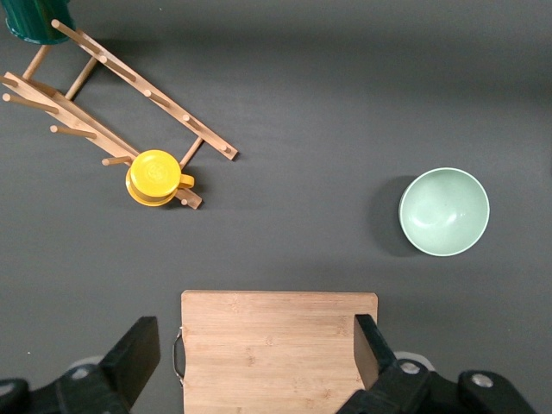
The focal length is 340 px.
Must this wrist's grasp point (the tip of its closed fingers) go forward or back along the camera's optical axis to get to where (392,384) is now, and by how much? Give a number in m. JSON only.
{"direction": "back", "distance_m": 0.067}

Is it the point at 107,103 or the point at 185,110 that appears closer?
the point at 185,110

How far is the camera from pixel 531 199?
549 millimetres

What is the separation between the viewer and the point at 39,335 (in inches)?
23.14

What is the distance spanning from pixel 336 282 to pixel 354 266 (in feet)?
0.136

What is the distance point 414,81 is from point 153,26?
0.434 m

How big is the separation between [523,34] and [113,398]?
701 millimetres

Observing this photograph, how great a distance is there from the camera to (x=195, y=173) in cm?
56.0

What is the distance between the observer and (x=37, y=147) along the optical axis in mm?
563

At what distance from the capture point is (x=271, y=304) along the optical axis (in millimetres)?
559

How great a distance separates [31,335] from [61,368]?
0.080m

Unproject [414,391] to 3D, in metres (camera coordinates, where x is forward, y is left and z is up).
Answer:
(0.094, -0.039, -0.051)

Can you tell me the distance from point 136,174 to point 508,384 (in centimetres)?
44.4

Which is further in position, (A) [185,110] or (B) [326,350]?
(B) [326,350]

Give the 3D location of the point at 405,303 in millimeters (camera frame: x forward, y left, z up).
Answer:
(567, -217, -158)

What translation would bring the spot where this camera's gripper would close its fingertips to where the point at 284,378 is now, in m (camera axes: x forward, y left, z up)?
(0.404, -0.020, -0.224)

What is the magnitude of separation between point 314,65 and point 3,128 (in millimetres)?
532

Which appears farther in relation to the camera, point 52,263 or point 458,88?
point 52,263

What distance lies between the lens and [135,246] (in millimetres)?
572

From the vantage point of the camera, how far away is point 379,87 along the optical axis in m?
0.541

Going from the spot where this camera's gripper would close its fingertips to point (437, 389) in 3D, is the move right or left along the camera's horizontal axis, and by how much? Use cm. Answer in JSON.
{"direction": "right", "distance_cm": 5.9}

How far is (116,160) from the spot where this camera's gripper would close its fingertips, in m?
0.380

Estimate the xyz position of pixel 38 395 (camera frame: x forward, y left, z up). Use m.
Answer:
(0.102, 0.074, -0.057)

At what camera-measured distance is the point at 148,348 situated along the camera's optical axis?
14.0 centimetres

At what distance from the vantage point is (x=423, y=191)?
0.541m
